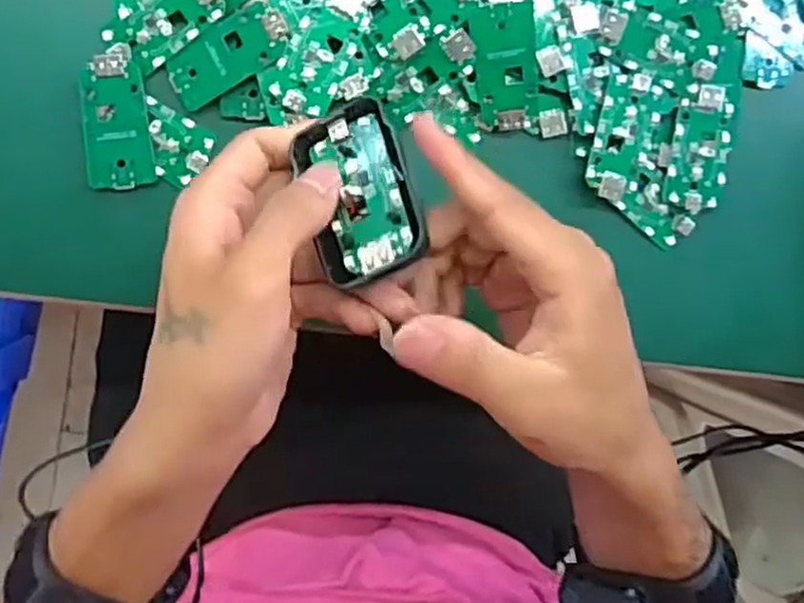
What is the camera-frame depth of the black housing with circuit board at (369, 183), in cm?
28.5
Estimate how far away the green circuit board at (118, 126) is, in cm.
36.2
